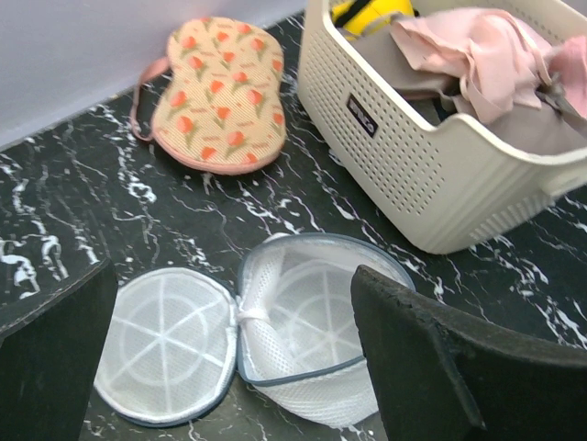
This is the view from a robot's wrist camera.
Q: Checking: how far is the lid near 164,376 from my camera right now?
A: 38.2cm
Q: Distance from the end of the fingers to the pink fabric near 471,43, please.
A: 40.8cm
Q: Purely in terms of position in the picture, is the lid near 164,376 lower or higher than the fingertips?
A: lower
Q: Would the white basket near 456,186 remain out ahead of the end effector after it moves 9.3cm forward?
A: yes
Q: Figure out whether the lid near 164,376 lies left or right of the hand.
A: left
